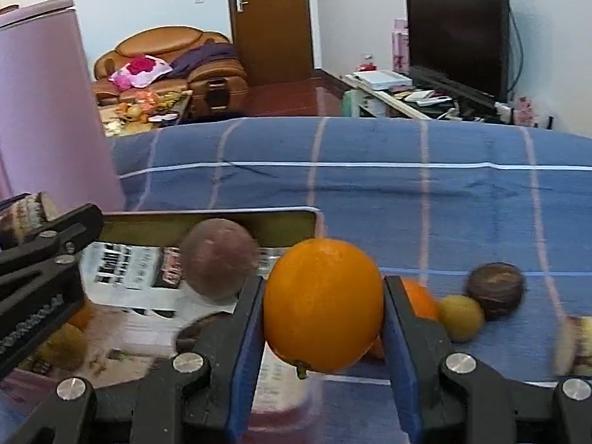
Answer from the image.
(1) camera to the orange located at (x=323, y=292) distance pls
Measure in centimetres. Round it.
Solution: The depth is 10cm.
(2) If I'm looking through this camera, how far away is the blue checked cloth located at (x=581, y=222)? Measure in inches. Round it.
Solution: 10in or so.
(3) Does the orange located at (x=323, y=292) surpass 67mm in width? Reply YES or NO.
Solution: NO.
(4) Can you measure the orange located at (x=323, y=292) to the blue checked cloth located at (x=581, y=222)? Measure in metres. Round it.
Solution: Estimated: 0.26m.
